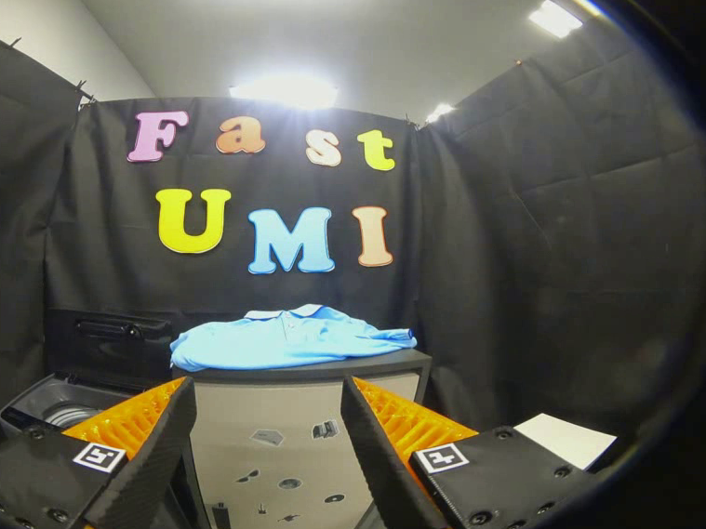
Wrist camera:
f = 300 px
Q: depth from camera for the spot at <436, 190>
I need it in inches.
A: 53.3 in
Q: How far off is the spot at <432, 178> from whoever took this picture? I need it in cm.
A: 138.3 cm
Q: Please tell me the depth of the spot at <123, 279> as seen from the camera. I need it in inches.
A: 37.7 in
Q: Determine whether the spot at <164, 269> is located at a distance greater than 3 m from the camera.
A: nope
